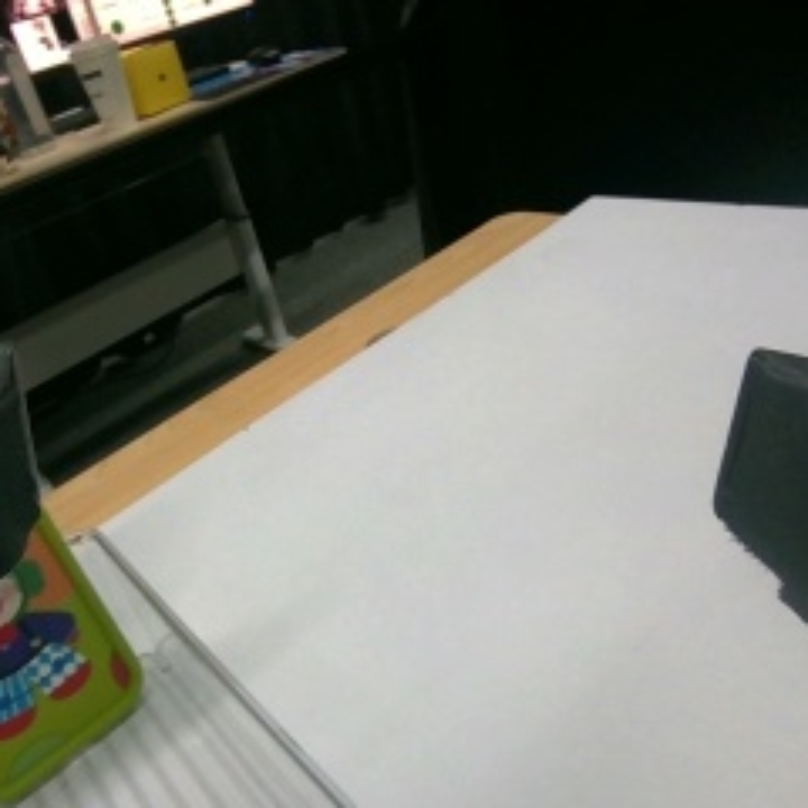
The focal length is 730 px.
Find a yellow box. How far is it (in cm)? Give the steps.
Position in the image: (156, 79)
Endpoints: (128, 84), (184, 70)
Span in pixels = √((184 − 128)² + (84 − 70)²) = 58 px
Actual span ≈ 10.2 cm
Depth = focal length × actual span ÷ span in pixels = 730 × 10.2 ÷ 58 = 128.4 cm
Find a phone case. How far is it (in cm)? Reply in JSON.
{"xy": [31, 691], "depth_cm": 27.3}
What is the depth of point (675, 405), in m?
0.382
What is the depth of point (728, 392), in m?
0.379
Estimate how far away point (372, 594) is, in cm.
32.4
